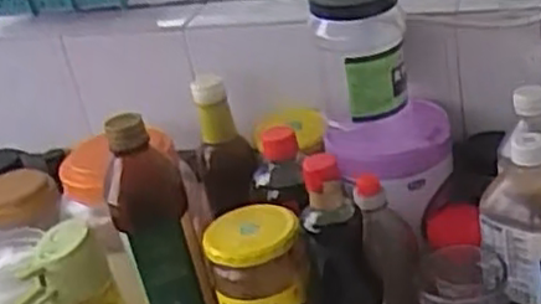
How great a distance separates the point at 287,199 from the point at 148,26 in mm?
303

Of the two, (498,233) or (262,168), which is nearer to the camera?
(498,233)

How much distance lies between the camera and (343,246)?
65.0cm

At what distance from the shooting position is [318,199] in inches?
26.17

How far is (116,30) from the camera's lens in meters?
0.96

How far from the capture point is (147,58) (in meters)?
0.96

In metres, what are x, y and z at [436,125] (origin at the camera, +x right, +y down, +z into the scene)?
(0.162, -0.025, 0.798)

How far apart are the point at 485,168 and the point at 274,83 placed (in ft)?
0.77

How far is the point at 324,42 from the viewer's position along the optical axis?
0.77 meters

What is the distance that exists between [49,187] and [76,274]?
235 millimetres

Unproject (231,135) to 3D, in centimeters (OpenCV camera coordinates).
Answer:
(-4.0, -1.7, 88.2)

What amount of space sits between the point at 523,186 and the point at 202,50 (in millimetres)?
380

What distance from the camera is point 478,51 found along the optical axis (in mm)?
813

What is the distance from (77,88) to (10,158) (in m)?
0.13

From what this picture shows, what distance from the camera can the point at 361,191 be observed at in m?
0.74

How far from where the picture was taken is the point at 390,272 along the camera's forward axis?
75.7 centimetres

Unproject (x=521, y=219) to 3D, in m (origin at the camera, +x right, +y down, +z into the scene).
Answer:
(0.212, 0.057, 0.681)

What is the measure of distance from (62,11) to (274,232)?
42.9 centimetres

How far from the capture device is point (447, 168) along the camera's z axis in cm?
80.4
